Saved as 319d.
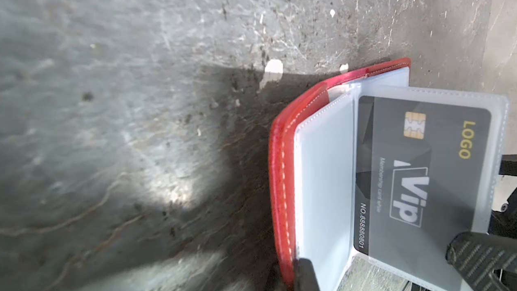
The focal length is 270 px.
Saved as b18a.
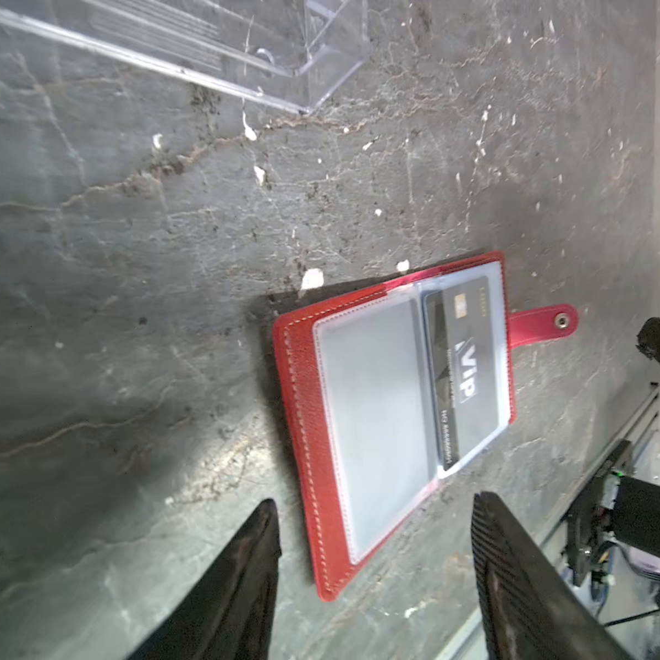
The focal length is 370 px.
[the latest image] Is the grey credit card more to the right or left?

right

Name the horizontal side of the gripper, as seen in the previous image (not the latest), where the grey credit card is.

right

